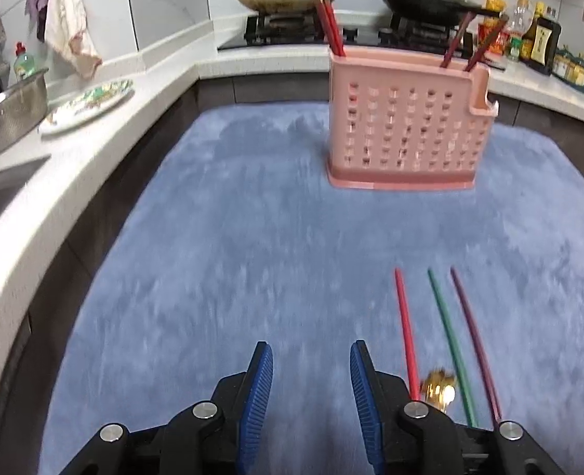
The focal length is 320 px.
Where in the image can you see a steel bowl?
(5, 113)

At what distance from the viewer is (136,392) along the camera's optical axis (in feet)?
0.672

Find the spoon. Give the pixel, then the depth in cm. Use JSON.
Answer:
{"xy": [438, 392], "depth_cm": 18.3}

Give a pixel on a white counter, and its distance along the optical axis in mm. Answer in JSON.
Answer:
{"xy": [256, 58], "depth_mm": 620}

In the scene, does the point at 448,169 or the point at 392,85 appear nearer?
the point at 392,85

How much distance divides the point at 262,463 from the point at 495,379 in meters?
0.184

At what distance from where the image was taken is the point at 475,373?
0.198m

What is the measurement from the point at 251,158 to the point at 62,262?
271 millimetres

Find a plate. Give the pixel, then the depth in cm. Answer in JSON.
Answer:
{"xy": [88, 97], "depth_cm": 52.1}

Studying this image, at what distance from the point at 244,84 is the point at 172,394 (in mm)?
663

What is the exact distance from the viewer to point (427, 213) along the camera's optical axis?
1.056 ft

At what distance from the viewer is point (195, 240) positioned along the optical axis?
31.0 centimetres

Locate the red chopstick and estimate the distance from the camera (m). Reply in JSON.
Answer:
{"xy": [405, 328], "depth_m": 0.230}

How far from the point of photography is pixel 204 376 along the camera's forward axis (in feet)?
0.701

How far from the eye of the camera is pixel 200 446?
0.062 m

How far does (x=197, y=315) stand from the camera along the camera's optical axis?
252mm

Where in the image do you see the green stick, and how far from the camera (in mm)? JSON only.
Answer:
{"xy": [449, 334], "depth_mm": 222}

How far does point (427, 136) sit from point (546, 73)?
98.7 cm

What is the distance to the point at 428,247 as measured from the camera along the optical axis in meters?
0.288

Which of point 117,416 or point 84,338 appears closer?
point 117,416

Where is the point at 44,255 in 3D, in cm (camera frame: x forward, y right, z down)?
(26.0, -25.8, 1.2)

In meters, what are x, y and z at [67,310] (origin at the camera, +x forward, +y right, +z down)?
(0.305, -0.269, 0.079)

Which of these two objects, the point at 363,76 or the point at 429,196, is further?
the point at 429,196
